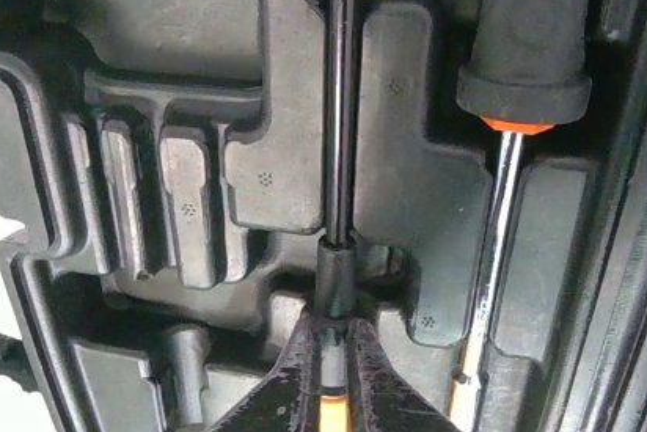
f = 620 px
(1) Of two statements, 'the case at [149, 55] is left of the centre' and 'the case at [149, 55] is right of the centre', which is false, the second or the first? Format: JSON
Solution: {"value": "the second"}
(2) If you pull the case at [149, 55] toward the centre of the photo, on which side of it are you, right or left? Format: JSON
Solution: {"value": "right"}
